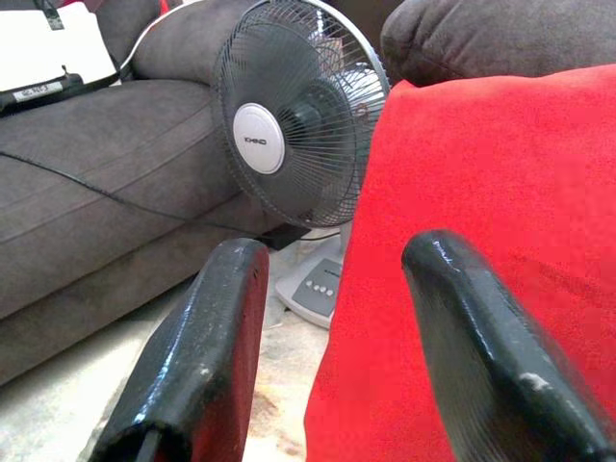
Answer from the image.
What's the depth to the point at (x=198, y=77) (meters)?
0.760

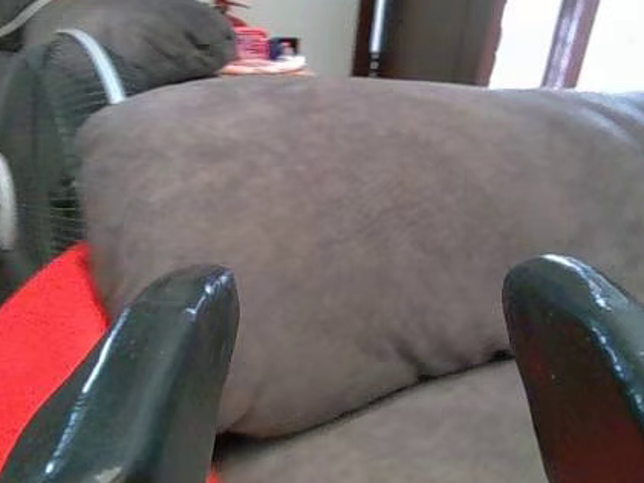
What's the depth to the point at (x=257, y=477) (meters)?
0.334

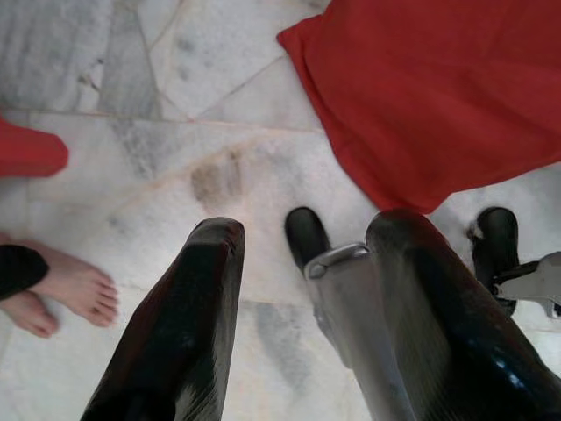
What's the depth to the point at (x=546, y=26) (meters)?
0.307

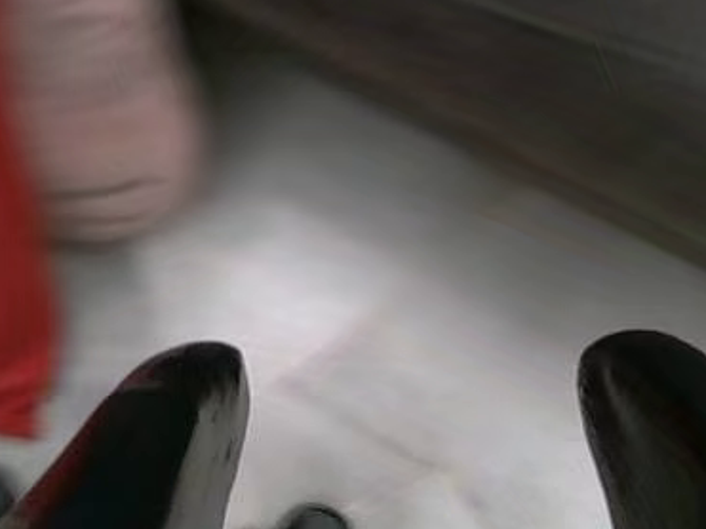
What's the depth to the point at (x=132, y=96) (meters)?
0.479

